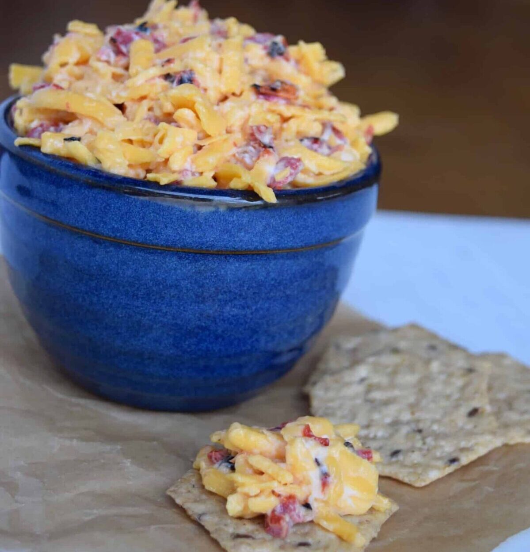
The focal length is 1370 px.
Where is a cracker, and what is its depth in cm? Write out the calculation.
Pixel: (414, 411)
Edge pixels: (310, 391), (496, 426)
Apparent span = √((496 − 310)² + (426 − 391)²) = 189 px
Real span ≈ 4.6 cm
Distance from the camera = focal length × real span ÷ apparent span = 1370 × 4.6 ÷ 189 = 33.3 cm
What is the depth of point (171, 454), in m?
0.310
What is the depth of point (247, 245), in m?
0.298
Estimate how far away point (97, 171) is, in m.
0.291
